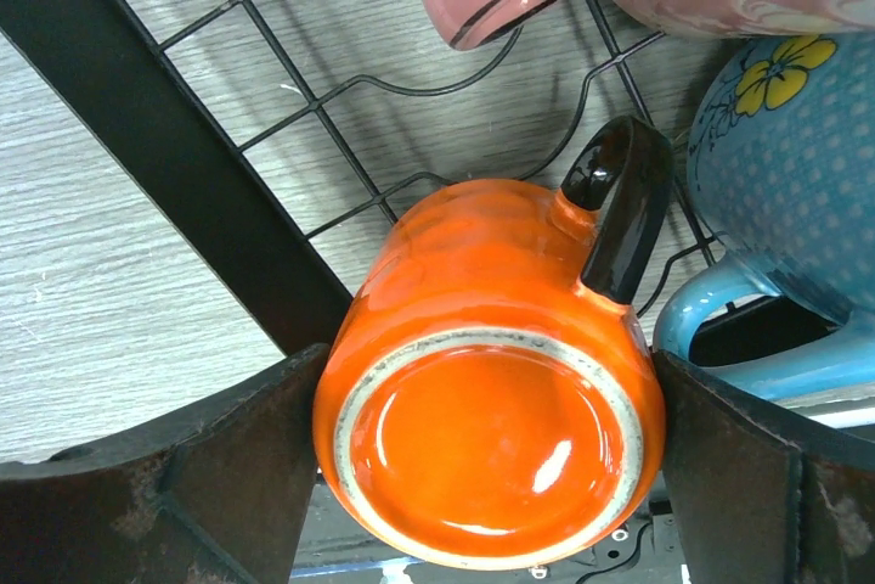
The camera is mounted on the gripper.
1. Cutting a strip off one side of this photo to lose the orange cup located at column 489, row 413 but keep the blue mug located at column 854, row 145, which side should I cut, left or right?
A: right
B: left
B
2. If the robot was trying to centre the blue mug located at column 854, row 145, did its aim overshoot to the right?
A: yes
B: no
B
